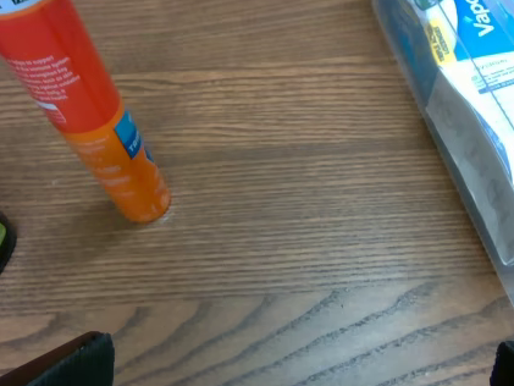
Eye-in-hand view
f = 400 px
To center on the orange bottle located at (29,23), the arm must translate left.
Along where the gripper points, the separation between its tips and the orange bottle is 0.06 m.
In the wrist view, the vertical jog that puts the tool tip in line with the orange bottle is 0.07 m up.
